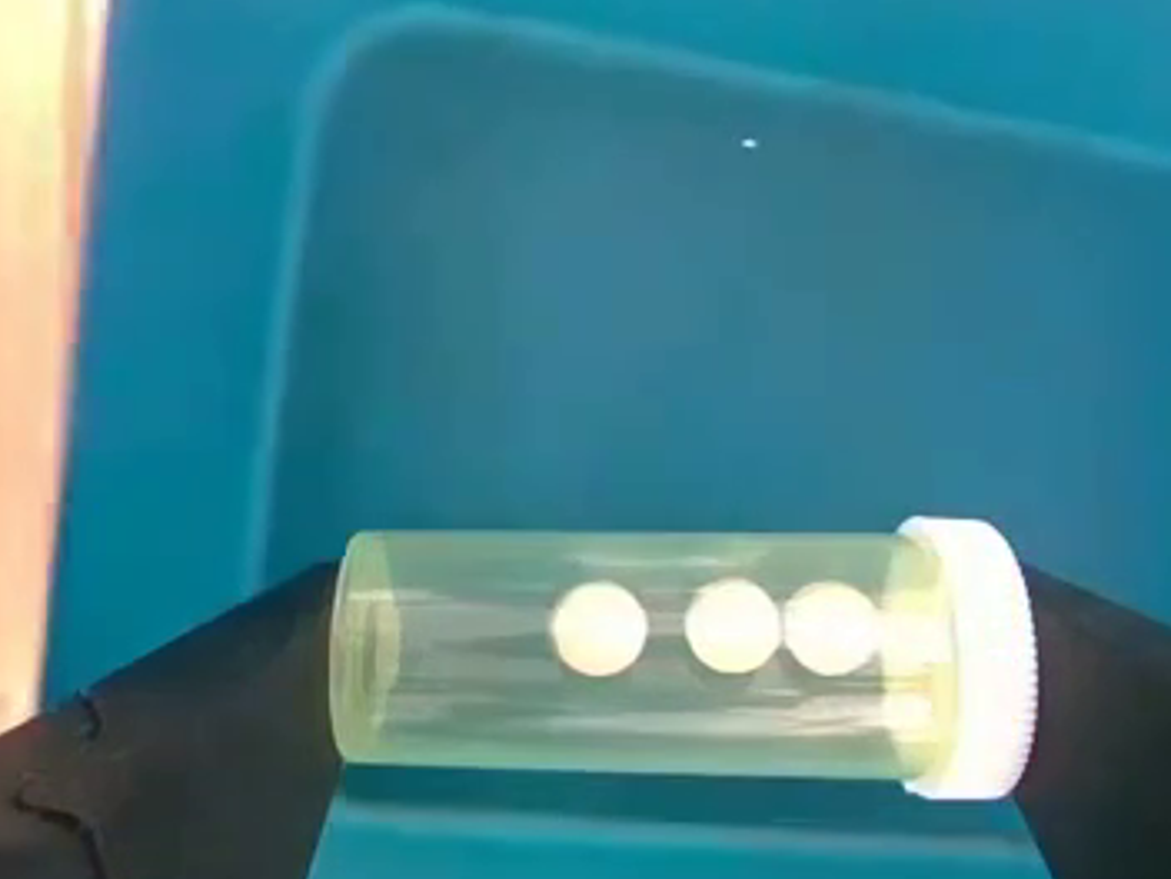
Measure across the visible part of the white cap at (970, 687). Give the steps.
Real span ~ 2.5 cm
Endpoints: (966, 519), (973, 796)
Apparent span = sqrt((973 - 966)**2 + (796 - 519)**2) = 277 px
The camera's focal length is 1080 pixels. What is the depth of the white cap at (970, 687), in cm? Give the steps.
Distance from the camera = focal length * real span / apparent span = 1080 * 2.5 / 277 = 9.7 cm
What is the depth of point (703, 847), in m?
0.161
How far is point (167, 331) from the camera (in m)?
0.139
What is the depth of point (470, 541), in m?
0.104
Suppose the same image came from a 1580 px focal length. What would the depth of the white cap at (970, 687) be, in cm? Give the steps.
Distance from the camera = focal length * real span / apparent span = 1580 * 2.5 / 277 = 14.3 cm
